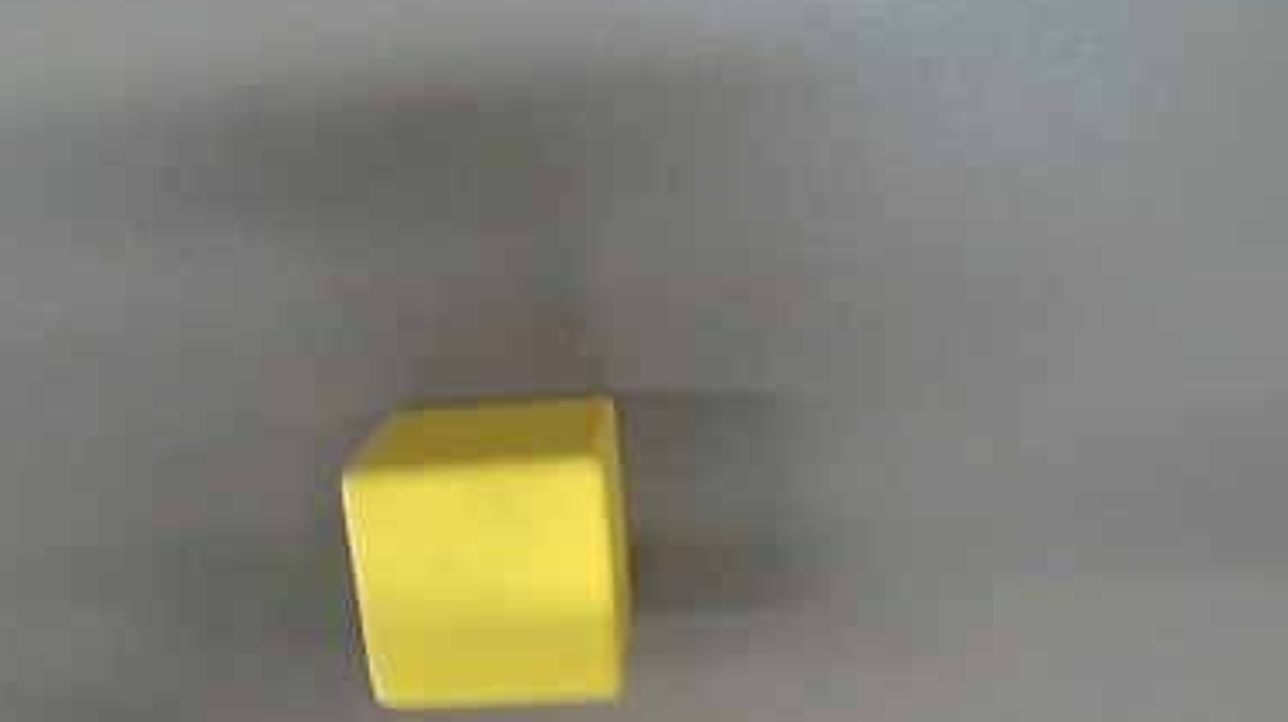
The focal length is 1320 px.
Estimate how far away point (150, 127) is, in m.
0.278
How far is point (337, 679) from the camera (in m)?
0.315
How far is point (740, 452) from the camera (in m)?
0.291
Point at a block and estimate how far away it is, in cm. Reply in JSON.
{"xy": [493, 554], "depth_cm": 24.8}
